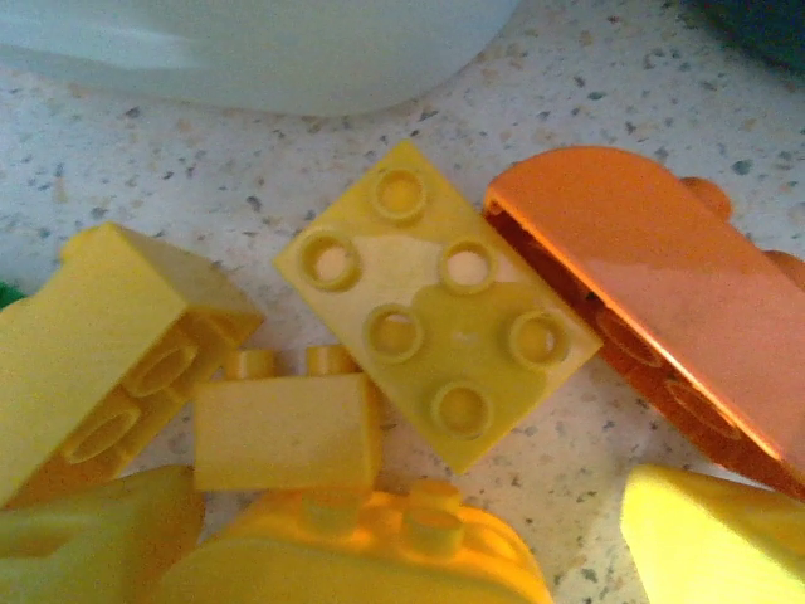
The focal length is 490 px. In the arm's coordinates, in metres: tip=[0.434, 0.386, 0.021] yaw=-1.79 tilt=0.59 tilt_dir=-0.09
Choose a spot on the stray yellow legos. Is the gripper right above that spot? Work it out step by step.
Stray yellow legos: at (434, 337)
Going straight down, the gripper lands at: (411, 489)
Error right in the image ≈ 0.005 m
Error up in the image ≈ 0.028 m
Image right, in the arm's axes = (cos(yaw), sin(yaw)) = (cos(-1.79), sin(-1.79)) = (-0.217, -0.976)
Image up, in the arm's axes = (-sin(yaw), cos(yaw)) = (0.976, -0.217)
Move = error right * image right + error up * image up = 0.005 * (-0.217, -0.976) + 0.028 * (0.976, -0.217) = (0.026, -0.011) m
Goal = tip + move = (0.434, 0.386) + (0.026, -0.011) = (0.460, 0.375) m
Length of the move = sqrt(0.026^2 + (-0.011)^2) = 0.028 m
Lined up (within 0.02 m)? 0.028 >= 0.02, so no
